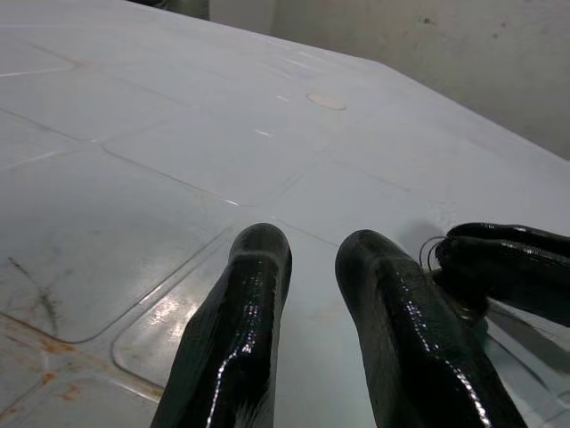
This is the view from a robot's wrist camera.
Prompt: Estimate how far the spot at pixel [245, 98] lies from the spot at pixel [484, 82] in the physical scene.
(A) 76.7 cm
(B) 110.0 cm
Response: (A)

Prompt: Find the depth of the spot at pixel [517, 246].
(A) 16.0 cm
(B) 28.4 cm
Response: (A)

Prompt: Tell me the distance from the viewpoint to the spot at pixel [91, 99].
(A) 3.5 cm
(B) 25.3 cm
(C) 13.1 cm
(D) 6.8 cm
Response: (B)

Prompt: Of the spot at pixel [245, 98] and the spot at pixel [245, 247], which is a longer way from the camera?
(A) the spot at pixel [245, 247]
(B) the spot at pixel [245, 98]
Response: (B)

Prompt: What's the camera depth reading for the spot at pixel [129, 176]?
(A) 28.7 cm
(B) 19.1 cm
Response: (B)

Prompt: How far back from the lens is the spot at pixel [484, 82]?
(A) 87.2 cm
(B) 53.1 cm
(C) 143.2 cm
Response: (A)

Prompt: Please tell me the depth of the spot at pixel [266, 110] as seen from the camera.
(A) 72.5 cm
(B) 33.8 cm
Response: (B)

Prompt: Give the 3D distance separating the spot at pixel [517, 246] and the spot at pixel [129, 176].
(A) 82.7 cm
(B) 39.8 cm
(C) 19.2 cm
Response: (C)

